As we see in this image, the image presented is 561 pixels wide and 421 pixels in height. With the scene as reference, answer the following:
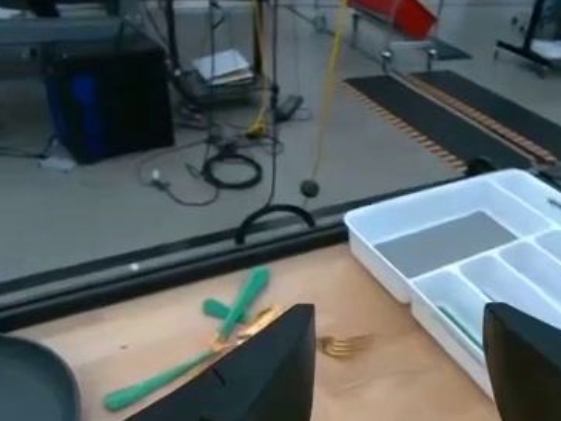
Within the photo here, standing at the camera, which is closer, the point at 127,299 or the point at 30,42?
the point at 127,299

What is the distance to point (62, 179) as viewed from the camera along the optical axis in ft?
7.776

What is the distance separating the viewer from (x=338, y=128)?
9.490 feet

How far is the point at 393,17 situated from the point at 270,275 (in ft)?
11.544

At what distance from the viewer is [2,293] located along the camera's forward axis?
1.760 metres

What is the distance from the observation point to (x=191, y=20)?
11.692 feet

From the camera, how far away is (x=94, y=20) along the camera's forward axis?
2412 mm

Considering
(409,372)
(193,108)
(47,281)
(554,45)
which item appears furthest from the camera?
(554,45)

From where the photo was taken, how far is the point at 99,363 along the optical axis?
44.9 cm

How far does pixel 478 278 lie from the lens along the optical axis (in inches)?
20.28

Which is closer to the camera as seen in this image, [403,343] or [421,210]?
[403,343]

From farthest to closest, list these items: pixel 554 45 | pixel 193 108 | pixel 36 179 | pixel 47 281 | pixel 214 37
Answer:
1. pixel 554 45
2. pixel 214 37
3. pixel 193 108
4. pixel 36 179
5. pixel 47 281

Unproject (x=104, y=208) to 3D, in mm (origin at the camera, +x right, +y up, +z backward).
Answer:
(-714, 1, -2177)

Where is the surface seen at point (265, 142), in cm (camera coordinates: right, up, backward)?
(-6.6, 35.5, -271.1)

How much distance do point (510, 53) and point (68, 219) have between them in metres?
3.884

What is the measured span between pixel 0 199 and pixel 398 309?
2.142m

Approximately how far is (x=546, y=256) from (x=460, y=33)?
186.54 inches

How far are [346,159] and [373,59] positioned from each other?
1.681 meters

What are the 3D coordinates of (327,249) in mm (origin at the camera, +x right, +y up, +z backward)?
(57, -46, -585)

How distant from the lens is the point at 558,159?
8.732ft

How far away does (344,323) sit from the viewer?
0.487 m

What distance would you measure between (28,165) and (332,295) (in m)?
2.298

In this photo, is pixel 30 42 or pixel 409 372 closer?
pixel 409 372
